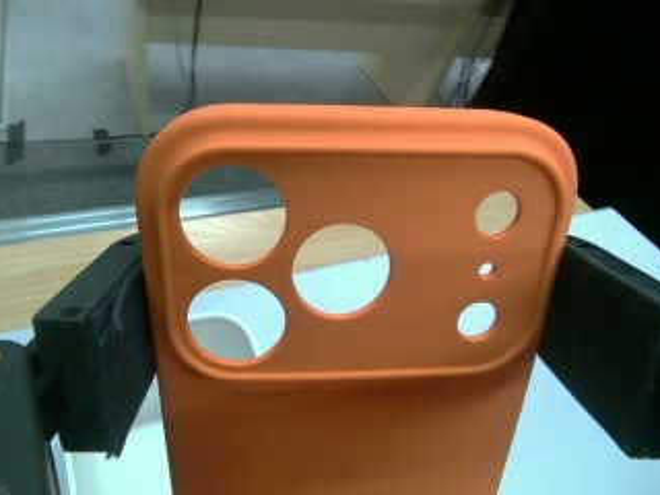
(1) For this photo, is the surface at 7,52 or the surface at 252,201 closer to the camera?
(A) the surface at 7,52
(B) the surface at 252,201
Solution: (B) the surface at 252,201
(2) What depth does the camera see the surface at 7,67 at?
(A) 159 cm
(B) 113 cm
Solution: (A) 159 cm
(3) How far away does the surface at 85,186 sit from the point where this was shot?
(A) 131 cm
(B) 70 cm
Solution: (A) 131 cm
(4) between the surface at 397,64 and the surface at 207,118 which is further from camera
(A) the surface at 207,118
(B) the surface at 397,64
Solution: (B) the surface at 397,64
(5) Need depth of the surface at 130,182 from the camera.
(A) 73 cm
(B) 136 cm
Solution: (B) 136 cm
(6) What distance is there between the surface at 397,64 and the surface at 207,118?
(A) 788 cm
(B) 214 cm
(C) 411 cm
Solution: (B) 214 cm
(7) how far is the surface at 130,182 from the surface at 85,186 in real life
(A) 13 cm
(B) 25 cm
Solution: (A) 13 cm
